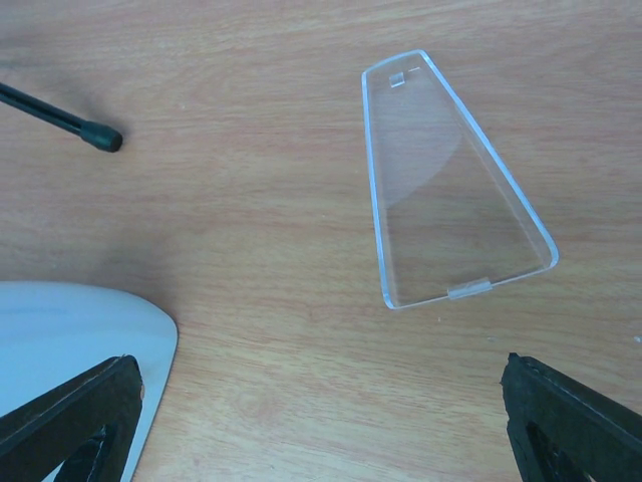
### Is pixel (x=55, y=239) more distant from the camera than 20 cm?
yes

